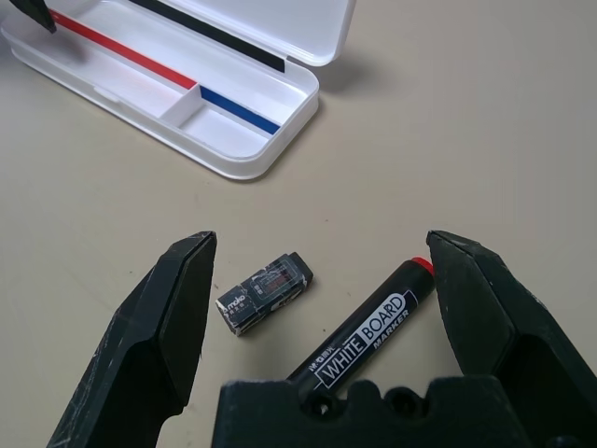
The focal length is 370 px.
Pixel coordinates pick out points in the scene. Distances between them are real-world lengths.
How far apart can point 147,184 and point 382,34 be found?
0.645 ft

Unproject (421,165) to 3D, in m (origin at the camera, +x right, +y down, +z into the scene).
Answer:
(0.072, -0.033, 0.206)

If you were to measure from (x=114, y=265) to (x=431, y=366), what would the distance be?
147 mm

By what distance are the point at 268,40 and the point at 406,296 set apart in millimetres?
176

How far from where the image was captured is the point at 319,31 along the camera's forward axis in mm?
214

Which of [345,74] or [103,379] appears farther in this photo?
[345,74]

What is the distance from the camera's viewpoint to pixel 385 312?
15.8 cm

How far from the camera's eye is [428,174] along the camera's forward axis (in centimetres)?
20.3

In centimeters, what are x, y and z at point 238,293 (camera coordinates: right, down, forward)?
(-2.3, 3.0, 15.6)

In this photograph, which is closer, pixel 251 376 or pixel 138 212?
pixel 251 376

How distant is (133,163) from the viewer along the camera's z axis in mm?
196

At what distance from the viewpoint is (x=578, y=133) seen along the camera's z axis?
223 mm

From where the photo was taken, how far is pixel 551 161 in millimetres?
211

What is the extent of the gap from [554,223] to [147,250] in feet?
0.676

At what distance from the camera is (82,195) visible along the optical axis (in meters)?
0.182

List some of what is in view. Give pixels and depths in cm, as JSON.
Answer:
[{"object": "small dark block", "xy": [264, 294], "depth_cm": 15.7}, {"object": "red marker", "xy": [368, 330], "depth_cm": 15.3}]

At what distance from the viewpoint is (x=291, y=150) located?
0.213 meters

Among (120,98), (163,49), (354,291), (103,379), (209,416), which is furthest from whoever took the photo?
(163,49)
